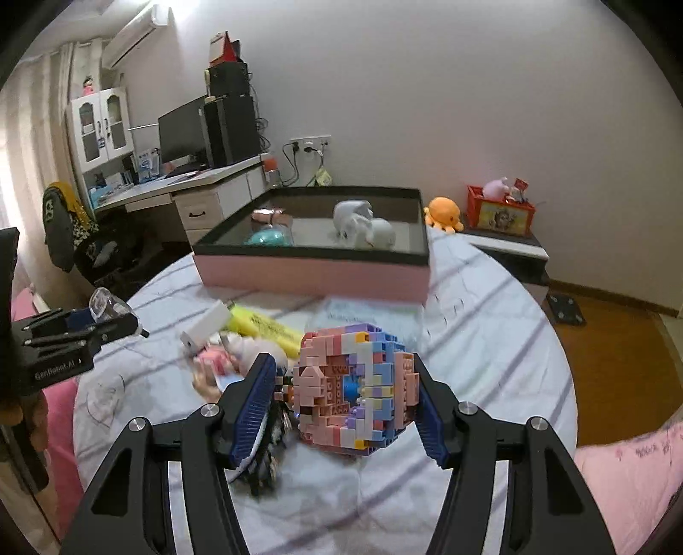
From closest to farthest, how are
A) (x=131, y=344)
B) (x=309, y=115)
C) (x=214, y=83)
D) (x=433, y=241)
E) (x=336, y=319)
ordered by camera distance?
(x=336, y=319), (x=131, y=344), (x=433, y=241), (x=214, y=83), (x=309, y=115)

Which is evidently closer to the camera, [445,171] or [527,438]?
[527,438]

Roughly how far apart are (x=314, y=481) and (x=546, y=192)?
5.209 feet

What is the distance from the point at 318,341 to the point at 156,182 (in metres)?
1.839

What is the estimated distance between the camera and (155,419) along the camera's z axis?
16.4cm

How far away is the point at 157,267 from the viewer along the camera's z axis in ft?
6.084

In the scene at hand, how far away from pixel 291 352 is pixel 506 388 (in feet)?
0.593

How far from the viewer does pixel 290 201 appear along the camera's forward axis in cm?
45.9

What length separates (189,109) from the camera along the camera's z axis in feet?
3.669

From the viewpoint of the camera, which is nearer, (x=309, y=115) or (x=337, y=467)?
(x=337, y=467)

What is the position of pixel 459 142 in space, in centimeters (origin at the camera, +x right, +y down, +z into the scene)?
(61.4, -74.4, 104.4)

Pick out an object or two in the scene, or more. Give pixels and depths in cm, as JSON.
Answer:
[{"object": "pastel brick-built model", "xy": [354, 389], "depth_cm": 9.5}]

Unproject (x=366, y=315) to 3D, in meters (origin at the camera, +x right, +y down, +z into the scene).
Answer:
(0.024, 0.018, 0.207)

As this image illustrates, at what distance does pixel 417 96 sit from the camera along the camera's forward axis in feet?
3.178

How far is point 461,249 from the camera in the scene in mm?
336

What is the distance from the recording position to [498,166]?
1043mm

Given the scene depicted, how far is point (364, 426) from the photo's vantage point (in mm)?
82

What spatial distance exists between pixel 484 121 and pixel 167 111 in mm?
2070
